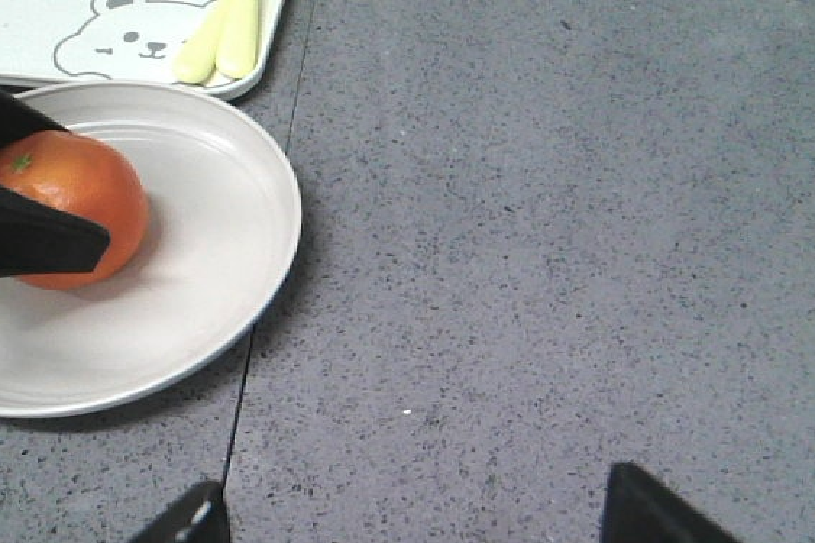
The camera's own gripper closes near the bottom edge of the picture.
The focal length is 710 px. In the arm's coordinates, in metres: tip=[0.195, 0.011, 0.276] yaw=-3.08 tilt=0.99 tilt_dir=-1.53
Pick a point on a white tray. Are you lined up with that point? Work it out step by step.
White tray: at (18, 42)
Going straight down, the gripper lands: below the image
Error right in the image ≈ -0.237 m
Error up in the image ≈ 0.356 m
Image right, in the arm's axes = (cos(yaw), sin(yaw)) = (cos(-3.08), sin(-3.08)) = (-0.998, -0.062)
Image up, in the arm's axes = (-sin(yaw), cos(yaw)) = (0.062, -0.998)
Move = error right × image right + error up × image up = -0.237 × (-0.998, -0.062) + 0.356 × (0.062, -0.998) = (0.259, -0.341) m
Goal = tip + move = (0.195, 0.011) + (0.259, -0.341) = (0.454, -0.330) m
Distance to move = √(0.259² + (-0.341)²) = 0.428 m
Lined up (within 0.02 m)? 0.428 ≥ 0.02, so no
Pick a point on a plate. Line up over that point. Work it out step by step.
Plate: at (36, 354)
Going straight down, the gripper lands: below the image
Error right in the image ≈ -0.166 m
Error up in the image ≈ 0.136 m
Image right, in the arm's axes = (cos(yaw), sin(yaw)) = (cos(-3.08), sin(-3.08)) = (-0.998, -0.062)
Image up, in the arm's axes = (-sin(yaw), cos(yaw)) = (0.062, -0.998)
Move = error right × image right + error up × image up = -0.166 × (-0.998, -0.062) + 0.136 × (0.062, -0.998) = (0.174, -0.125) m
Goal = tip + move = (0.195, 0.011) + (0.174, -0.125) = (0.369, -0.114) m
Distance to move = √(0.174² + (-0.125)²) = 0.214 m
Lined up before moving (within 0.02 m)? 0.214 ≥ 0.02, so no
